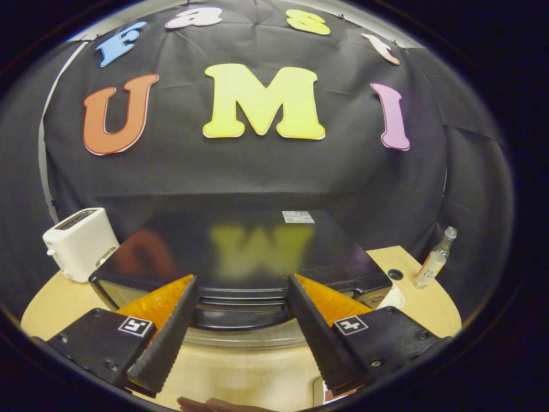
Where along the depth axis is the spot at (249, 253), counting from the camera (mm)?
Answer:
196 mm
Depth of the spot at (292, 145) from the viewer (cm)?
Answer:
49.0 cm
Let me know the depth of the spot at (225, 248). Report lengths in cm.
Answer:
20.3 cm
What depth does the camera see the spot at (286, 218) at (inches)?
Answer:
11.6 in
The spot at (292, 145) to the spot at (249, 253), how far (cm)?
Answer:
39.6 cm
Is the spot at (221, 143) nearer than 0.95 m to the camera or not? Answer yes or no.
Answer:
Yes
